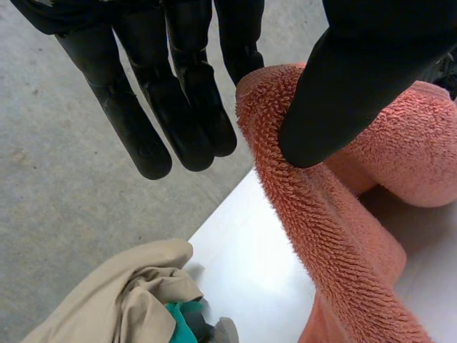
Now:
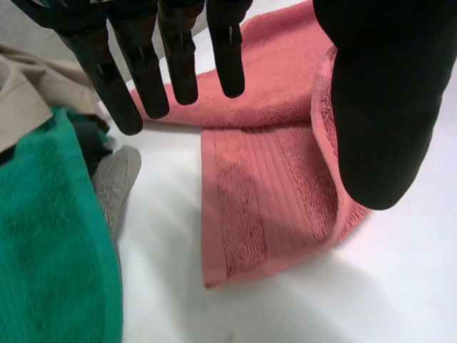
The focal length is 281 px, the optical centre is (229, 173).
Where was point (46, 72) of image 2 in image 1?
[162, 280]
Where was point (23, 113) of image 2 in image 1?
[160, 331]
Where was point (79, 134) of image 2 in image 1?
[194, 330]
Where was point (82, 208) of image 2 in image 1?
out of view
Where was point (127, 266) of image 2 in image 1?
out of view
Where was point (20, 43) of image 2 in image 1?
[123, 221]
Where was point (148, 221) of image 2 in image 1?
out of view
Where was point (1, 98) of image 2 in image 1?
[146, 323]
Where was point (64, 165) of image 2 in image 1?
out of view
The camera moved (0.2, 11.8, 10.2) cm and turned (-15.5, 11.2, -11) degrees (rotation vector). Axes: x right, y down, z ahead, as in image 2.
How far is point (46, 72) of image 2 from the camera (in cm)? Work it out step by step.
Same point in image 1: (162, 280)
Lens distortion: small
With the camera's turn undone = (162, 280) rotated by (15.5, -11.2, 11) degrees = (93, 184)
Disparity in y = 184 - 72 = 112 px
Pixels from centre = 184 - 173 = 11 px
Depth = (focal length * move down - pixels from centre * move ahead) / disparity = (281 * 11.8 - 11 * 10.2) / 112 = (3315.8 - 112.2) / 112 = 3203.6 / 112 = 28.6 cm
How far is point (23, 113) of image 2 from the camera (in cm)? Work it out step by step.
Same point in image 1: (160, 331)
Lens distortion: small
With the camera's turn undone = (160, 331) rotated by (15.5, -11.2, 11) degrees = (87, 230)
Disparity in y = 230 - 113 = 117 px
Pixels from centre = 230 - 173 = 57 px
Depth = (focal length * move down - pixels from centre * move ahead) / disparity = (281 * 11.8 - 57 * 10.2) / 117 = (3315.8 - 581.4) / 117 = 2734.4 / 117 = 23.4 cm
